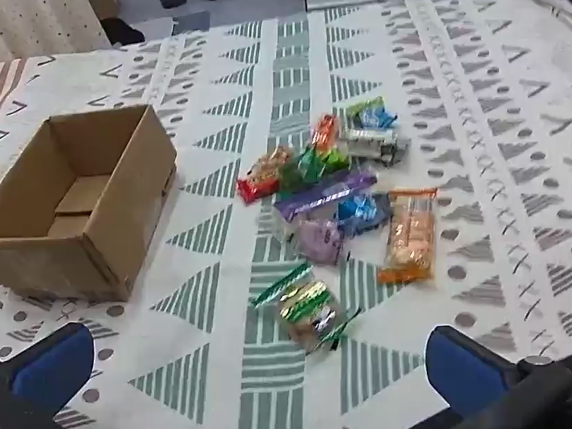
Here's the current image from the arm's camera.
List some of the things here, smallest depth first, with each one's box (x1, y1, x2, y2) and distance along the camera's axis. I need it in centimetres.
1. orange snack packet: [377, 188, 437, 284], 44.0 cm
2. purple snack packet: [295, 219, 344, 265], 46.7 cm
3. blue snack packet: [337, 192, 391, 237], 47.1 cm
4. purple snack packet: [274, 169, 377, 225], 51.0 cm
5. green snack packet: [321, 148, 351, 176], 53.9 cm
6. red snack packet: [311, 114, 339, 153], 59.7 cm
7. blue snack packet: [358, 105, 398, 130], 60.4 cm
8. black shoe: [101, 17, 145, 46], 189.6 cm

